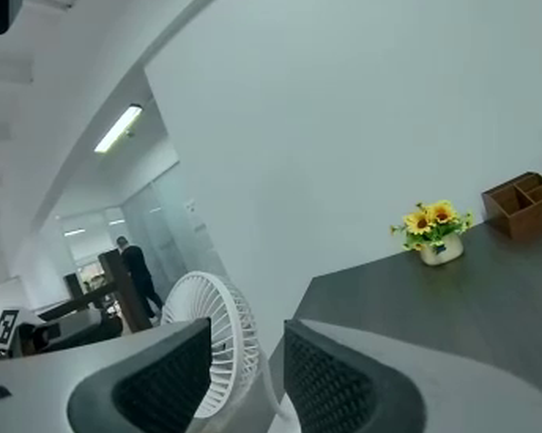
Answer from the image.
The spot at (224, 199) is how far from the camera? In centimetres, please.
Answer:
Looks like 106.9 centimetres.
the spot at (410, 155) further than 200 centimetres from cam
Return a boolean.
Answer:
false
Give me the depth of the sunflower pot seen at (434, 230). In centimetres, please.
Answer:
58.7 centimetres from the camera.
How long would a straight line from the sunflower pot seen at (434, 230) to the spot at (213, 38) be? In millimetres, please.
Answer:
They're about 1140 millimetres apart.
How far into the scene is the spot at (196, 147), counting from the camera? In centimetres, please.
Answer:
107.1 centimetres, roughly.
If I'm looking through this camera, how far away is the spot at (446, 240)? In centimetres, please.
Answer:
That's 59.8 centimetres.
